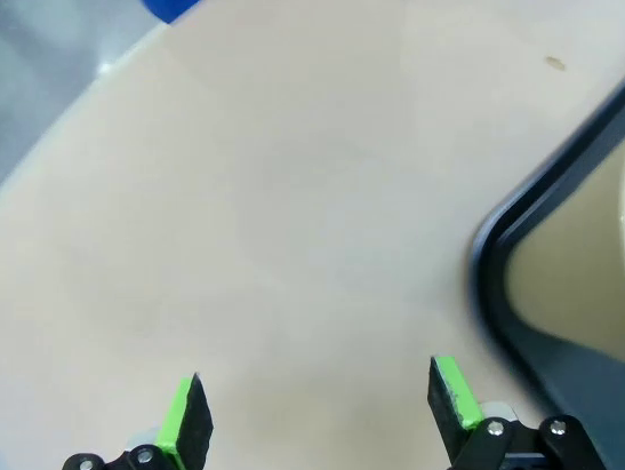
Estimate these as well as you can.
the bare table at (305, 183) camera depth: 26.5 centimeters
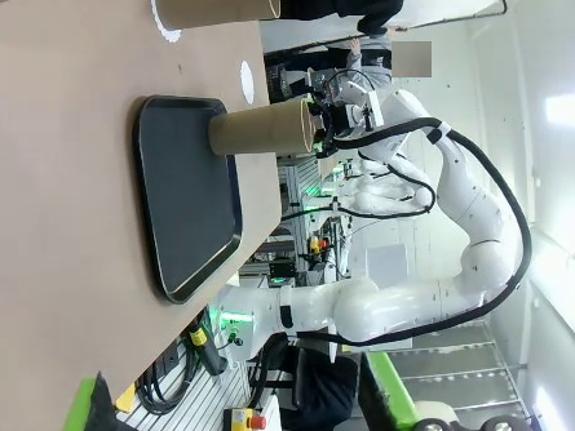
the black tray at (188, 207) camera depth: 63.8 centimeters
